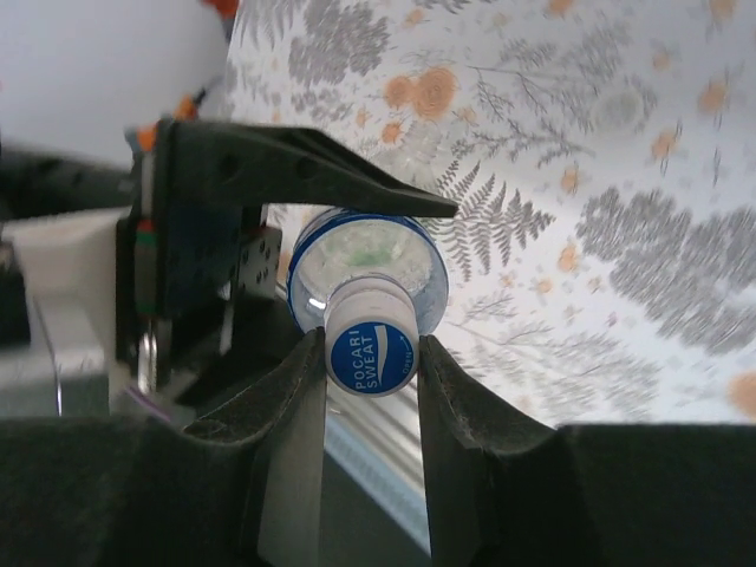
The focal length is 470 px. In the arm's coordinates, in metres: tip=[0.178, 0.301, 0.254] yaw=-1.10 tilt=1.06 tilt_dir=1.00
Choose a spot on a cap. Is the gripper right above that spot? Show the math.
Cap: pixel (369, 356)
Spot straight below the gripper: (374, 341)
Offset right in the picture ≈ 0.021 m
Offset up in the picture ≈ 0.001 m
Picture right, in the arm's axes = (cos(yaw), sin(yaw)) = (cos(-1.10), sin(-1.10)) = (0.454, -0.891)
Picture up, in the arm's axes = (-sin(yaw), cos(yaw)) = (0.891, 0.454)
Move = offset right × picture right + offset up × picture up = 0.021 × (0.454, -0.891) + 0.001 × (0.891, 0.454) = (0.010, -0.018) m
New position = tip + move = (0.178, 0.301) + (0.010, -0.018) = (0.188, 0.283) m
Distance to move = √(0.010² + (-0.018)²) = 0.021 m
Lined up (within 0.02 m)? 0.021 ≥ 0.02, so no
